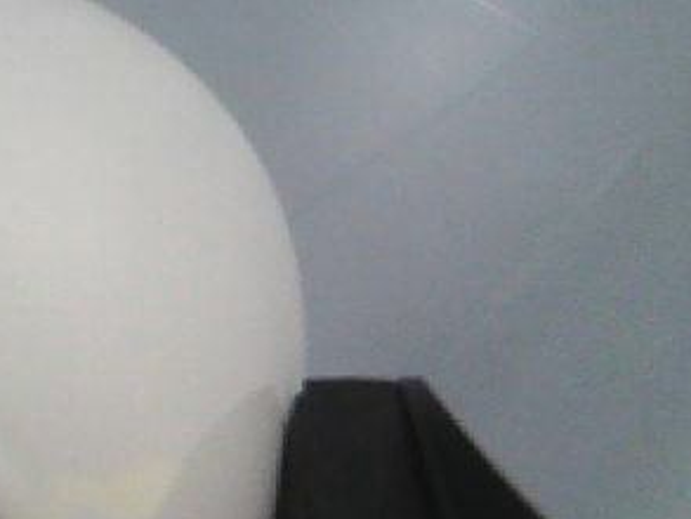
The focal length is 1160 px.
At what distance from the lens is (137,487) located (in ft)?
0.287

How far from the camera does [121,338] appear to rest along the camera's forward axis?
0.307 ft

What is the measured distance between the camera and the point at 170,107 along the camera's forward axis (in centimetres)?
11.8

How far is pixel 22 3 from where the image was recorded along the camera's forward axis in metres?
0.111

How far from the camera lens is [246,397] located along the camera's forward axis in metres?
0.103

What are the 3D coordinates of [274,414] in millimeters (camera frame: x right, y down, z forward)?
(-6, 14, 107)

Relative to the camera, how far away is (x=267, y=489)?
10.2 centimetres

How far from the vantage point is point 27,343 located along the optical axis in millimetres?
84

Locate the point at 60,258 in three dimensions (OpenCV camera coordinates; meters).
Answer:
(-0.023, 0.000, 0.093)

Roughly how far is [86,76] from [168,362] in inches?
1.17

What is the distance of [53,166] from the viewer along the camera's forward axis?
0.098m

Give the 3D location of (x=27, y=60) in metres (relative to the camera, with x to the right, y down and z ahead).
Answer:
(-0.029, -0.018, 0.102)

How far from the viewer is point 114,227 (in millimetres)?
100
